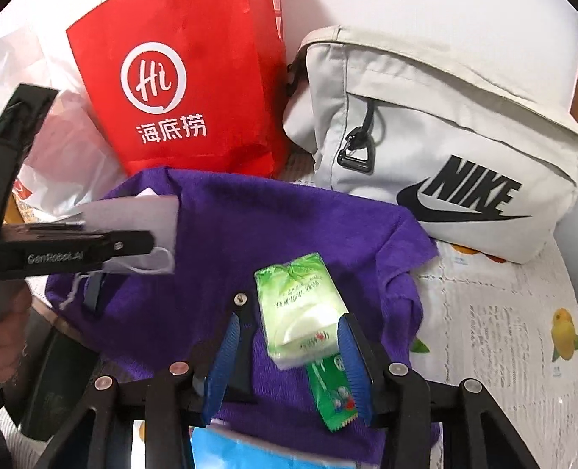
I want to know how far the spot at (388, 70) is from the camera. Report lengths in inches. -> Roughly 6.5 inches.
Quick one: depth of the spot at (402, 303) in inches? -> Roughly 6.6 inches.
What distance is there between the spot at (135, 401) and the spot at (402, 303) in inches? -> Roughly 6.6 inches.
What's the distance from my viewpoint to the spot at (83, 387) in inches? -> Roughly 5.9 inches.
